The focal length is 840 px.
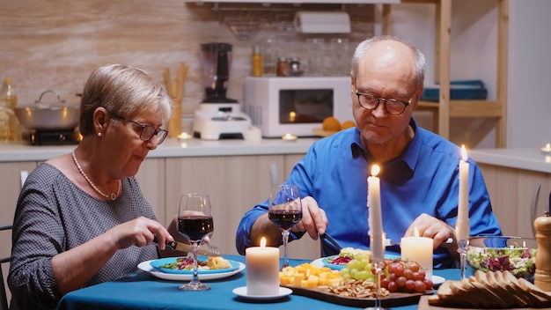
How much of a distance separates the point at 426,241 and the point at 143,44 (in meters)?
2.92

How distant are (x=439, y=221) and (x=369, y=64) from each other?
0.57m

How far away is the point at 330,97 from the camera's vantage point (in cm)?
438

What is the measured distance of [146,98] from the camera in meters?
2.20

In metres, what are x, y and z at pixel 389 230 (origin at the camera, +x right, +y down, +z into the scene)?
(0.33, 0.22, 2.40)

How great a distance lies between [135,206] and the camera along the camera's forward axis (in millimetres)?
2379

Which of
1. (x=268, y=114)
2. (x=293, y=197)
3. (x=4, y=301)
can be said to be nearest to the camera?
(x=293, y=197)

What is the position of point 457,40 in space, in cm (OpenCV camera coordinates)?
(107, -67, 491)

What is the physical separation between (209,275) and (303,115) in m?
2.51

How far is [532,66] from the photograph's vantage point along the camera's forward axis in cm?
448

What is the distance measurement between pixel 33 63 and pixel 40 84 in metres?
0.11

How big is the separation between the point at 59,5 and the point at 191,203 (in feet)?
9.16

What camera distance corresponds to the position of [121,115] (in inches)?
86.7

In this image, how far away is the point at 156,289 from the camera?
1836 millimetres

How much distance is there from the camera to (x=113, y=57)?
4434 mm

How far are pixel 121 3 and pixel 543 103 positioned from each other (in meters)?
2.32

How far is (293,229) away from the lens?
223 centimetres

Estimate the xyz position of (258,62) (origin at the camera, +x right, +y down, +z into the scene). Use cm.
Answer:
(-9, -50, 457)

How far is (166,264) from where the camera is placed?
204 centimetres

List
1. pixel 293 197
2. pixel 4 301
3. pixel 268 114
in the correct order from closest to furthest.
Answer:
pixel 293 197 → pixel 4 301 → pixel 268 114

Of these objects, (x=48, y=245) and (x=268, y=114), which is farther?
(x=268, y=114)

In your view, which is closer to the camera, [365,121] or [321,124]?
[365,121]
